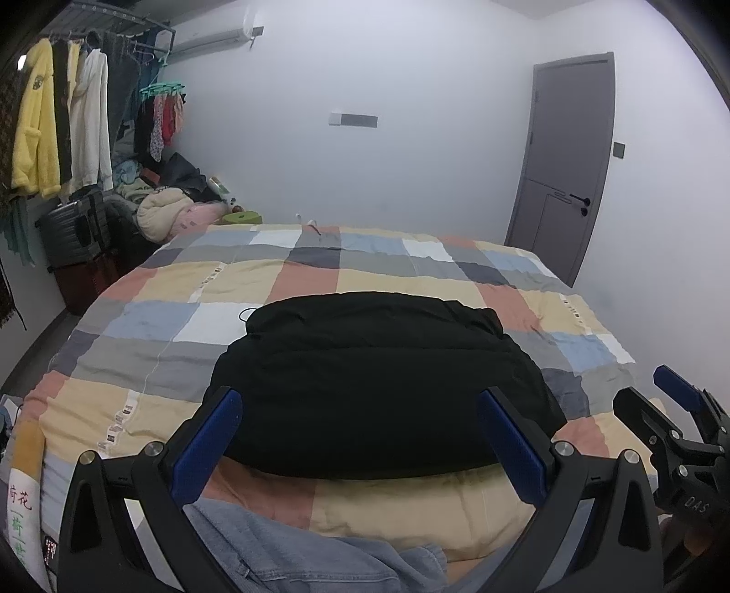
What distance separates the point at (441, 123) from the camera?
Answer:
Roughly 168.4 cm
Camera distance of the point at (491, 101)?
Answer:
Roughly 154.4 cm
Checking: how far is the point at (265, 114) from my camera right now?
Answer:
Roughly 159.8 cm
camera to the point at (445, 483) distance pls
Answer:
Roughly 34.7 cm
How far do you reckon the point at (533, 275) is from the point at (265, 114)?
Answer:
Roughly 196.8 cm
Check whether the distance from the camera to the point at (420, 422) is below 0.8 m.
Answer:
Yes
